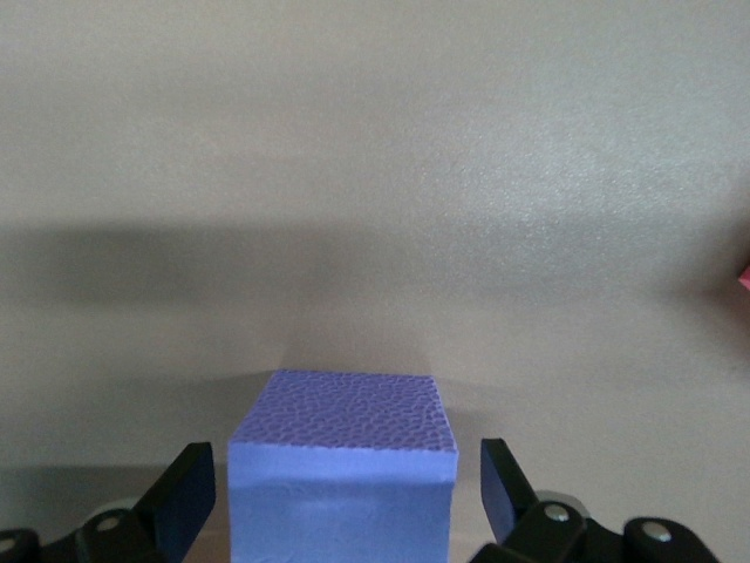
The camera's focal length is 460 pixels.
the purple block @ [340, 462] from gripper fingertips - 2.0 inches
